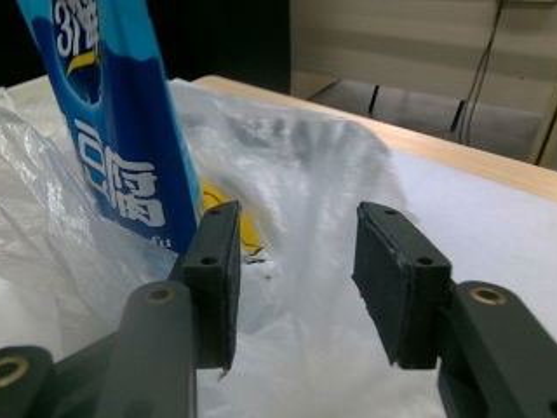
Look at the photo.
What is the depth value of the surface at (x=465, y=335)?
6.3 centimetres
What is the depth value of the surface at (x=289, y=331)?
25.9 centimetres
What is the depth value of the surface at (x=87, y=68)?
17.2 centimetres
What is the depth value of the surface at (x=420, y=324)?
7.5 centimetres
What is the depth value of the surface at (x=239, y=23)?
149.2 centimetres
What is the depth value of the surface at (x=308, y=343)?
25.3 centimetres
